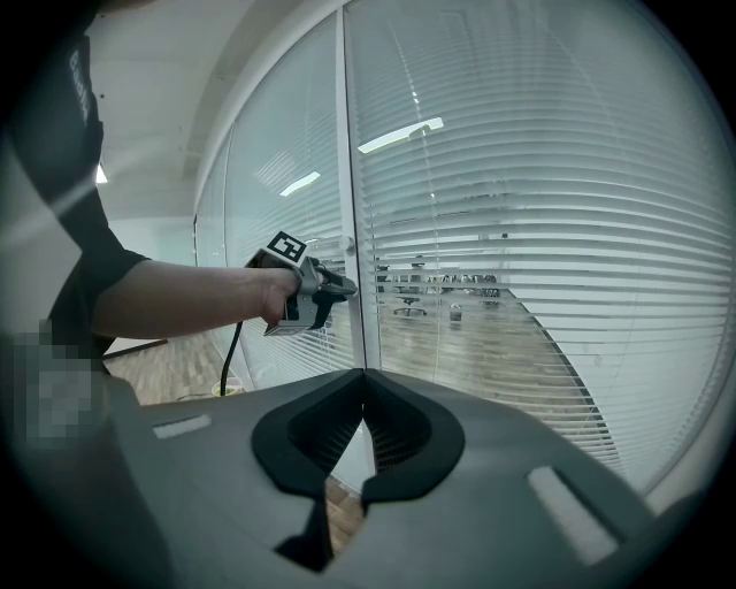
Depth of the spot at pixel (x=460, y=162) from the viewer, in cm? 19.3
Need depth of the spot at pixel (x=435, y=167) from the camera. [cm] 21.2
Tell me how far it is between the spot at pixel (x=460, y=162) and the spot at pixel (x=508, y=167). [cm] 6.6
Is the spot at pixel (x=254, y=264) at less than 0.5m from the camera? yes
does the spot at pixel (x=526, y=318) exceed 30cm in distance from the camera no
